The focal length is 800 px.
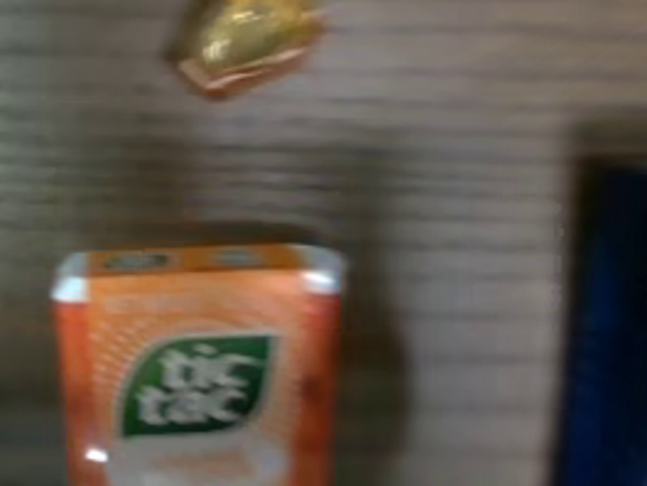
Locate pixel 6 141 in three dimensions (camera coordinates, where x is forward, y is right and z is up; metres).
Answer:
(0.103, -0.043, 0.014)

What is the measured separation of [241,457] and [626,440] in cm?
5.6

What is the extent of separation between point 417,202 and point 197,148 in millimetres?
33

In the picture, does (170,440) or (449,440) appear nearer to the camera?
(170,440)

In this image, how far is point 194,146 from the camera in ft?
0.362

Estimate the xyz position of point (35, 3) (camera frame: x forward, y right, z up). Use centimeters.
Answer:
(10.1, -3.7, 3.1)

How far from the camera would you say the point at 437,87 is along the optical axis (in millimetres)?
118

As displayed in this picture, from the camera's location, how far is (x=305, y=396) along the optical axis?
0.351 ft

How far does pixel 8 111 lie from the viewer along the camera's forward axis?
4.03 inches

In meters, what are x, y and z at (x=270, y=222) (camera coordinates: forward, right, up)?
(0.115, -0.008, 0.003)

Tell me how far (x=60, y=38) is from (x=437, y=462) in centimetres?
8.7

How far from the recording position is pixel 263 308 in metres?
0.102

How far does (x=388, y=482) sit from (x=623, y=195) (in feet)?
0.181

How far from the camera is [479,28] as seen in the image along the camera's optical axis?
0.118 m

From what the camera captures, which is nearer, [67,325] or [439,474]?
[67,325]

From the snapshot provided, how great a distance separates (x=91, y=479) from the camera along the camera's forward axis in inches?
4.01

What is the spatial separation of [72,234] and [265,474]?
0.043 meters

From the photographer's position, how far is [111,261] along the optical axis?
0.340 ft

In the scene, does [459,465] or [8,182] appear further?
[459,465]

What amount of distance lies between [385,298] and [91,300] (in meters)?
0.046

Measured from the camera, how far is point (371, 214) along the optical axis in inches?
4.70
